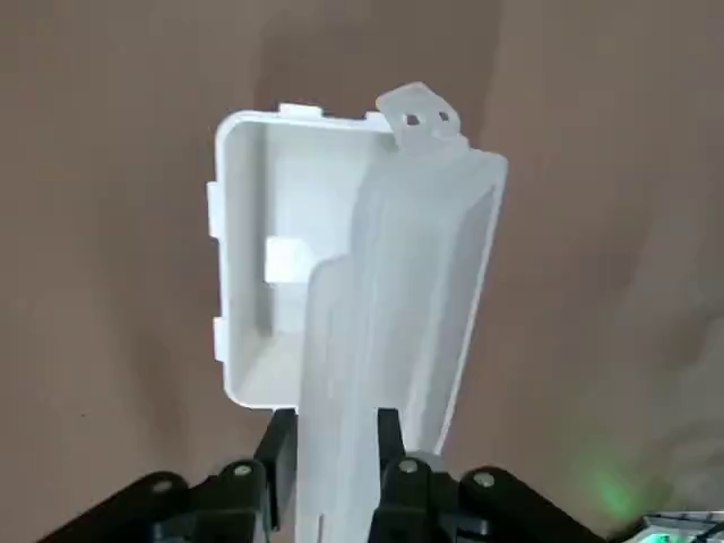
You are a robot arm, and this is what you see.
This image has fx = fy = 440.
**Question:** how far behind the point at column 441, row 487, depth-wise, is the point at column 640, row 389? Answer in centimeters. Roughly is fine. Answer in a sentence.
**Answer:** The depth gap between the point at column 441, row 487 and the farther point at column 640, row 389 is 39 cm.

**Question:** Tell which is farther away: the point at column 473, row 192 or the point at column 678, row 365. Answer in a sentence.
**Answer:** Of the point at column 473, row 192 and the point at column 678, row 365, the one sitting further away is the point at column 678, row 365.

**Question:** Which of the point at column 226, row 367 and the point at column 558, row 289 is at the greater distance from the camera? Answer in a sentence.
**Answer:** Of the point at column 226, row 367 and the point at column 558, row 289, the one with the larger depth is the point at column 558, row 289.

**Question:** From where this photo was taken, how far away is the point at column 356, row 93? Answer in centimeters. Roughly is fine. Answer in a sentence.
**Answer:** The estimated depth of the point at column 356, row 93 from the camera is 35 cm.

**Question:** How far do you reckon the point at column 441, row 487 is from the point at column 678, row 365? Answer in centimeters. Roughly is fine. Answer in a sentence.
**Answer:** The vector from the point at column 441, row 487 to the point at column 678, row 365 has a length of 51 cm.

